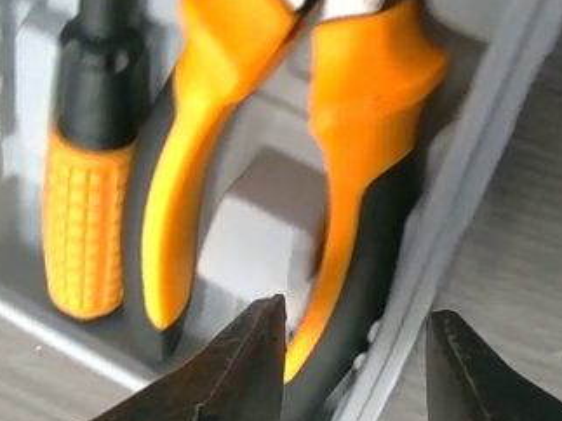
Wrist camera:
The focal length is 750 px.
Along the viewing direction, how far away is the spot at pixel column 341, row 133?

About 13.6cm

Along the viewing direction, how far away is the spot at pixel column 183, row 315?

About 19.9cm

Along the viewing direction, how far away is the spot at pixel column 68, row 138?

About 16.9cm

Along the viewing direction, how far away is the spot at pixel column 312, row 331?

About 16.5cm

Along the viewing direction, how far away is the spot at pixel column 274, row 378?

About 12.8cm

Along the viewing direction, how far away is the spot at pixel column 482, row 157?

About 12.7cm

